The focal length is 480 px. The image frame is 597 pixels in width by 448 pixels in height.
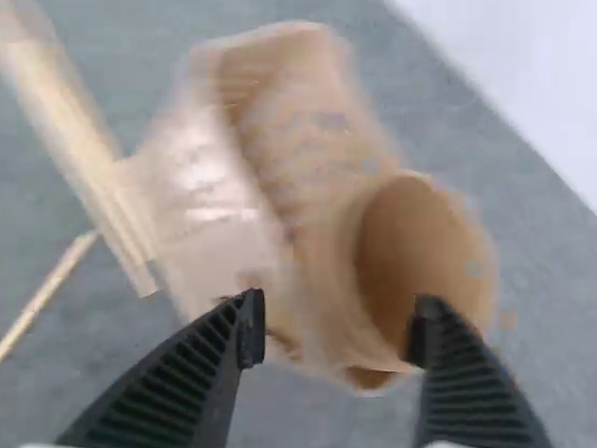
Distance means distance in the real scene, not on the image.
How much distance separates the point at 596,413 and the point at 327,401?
13.20 inches

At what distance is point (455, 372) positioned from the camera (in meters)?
0.10

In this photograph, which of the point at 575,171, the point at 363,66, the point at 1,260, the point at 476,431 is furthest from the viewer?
the point at 575,171

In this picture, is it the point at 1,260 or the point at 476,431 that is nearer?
the point at 476,431

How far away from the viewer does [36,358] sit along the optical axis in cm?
28.8

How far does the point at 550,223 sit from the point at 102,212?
0.46 m

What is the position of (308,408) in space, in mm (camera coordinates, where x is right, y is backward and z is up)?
(8, -363, -138)

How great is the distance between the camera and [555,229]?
533mm

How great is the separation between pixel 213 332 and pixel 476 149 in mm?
445

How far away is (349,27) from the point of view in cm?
44.4

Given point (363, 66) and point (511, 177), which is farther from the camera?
point (511, 177)

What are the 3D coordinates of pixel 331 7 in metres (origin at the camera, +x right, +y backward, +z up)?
(0.030, -0.438, 0.195)

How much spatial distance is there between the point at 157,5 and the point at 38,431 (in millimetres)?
294

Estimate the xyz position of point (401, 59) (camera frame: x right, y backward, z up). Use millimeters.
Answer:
(99, -468, 158)

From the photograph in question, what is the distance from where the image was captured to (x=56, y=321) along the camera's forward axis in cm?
29.6

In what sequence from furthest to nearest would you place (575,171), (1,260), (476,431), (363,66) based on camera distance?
(575,171), (363,66), (1,260), (476,431)

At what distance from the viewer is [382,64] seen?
45.5 cm

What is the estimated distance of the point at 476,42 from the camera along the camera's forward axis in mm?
434

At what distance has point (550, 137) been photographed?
1.577 ft

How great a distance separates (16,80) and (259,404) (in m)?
0.27

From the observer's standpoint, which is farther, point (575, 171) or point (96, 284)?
point (575, 171)

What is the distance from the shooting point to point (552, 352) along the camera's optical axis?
0.50 metres

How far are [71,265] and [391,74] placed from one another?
32.2cm
